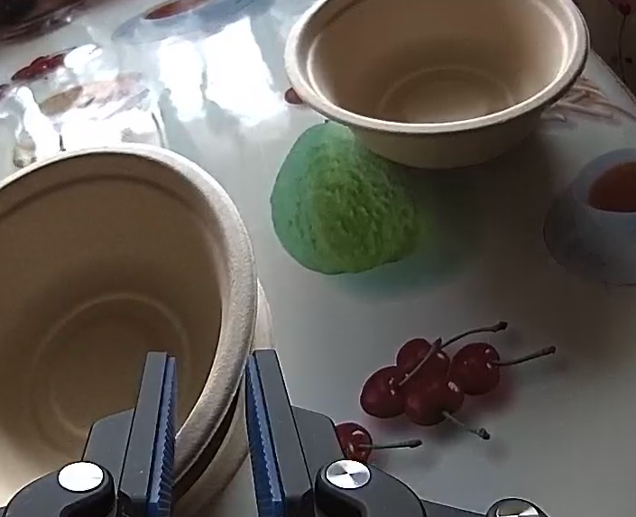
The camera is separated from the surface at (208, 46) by 33.8 cm.
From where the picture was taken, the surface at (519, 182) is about 22.5 cm away.
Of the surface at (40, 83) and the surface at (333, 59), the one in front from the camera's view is the surface at (333, 59).
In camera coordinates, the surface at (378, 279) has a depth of 21.4 cm.
